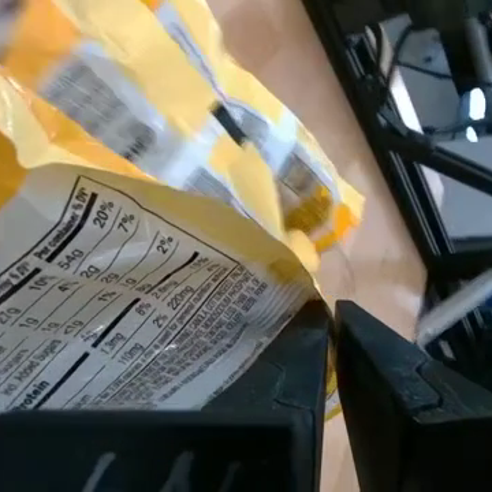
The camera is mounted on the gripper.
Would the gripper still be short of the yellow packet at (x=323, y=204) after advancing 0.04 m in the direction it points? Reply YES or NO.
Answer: YES.
